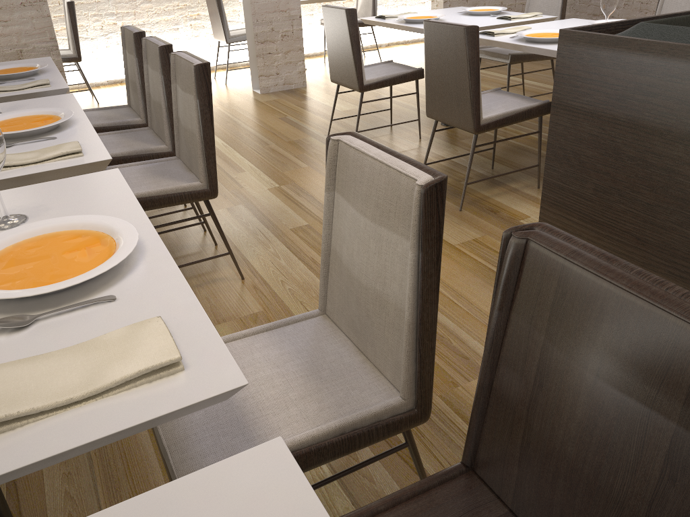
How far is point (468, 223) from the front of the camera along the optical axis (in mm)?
2931

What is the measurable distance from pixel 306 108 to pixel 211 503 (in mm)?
4695

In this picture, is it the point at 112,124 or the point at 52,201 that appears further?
the point at 112,124

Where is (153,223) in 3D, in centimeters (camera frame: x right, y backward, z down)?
(-99, -311, -5)

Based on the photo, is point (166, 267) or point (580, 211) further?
point (580, 211)

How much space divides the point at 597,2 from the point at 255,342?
274 inches

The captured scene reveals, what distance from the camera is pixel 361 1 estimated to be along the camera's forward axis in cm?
677

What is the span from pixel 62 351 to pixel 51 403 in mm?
130

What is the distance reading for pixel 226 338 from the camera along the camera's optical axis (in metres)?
1.36

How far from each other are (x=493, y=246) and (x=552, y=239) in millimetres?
1943

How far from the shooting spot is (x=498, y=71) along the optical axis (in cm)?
609

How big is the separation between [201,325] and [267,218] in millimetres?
2202

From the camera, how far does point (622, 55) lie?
1795mm

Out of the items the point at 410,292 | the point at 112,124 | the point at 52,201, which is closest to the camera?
the point at 410,292

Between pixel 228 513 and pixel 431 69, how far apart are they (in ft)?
8.96

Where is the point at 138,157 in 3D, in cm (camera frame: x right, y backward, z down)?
(-93, -268, -34)

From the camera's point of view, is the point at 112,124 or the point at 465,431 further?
the point at 112,124

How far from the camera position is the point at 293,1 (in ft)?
18.0

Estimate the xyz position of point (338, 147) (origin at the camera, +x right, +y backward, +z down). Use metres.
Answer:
(-0.01, -1.27, -0.18)

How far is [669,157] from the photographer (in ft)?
5.72

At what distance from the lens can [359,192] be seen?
1.21 m

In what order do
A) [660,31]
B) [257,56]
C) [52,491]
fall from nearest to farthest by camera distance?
[52,491] < [660,31] < [257,56]

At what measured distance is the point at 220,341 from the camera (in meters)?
0.87
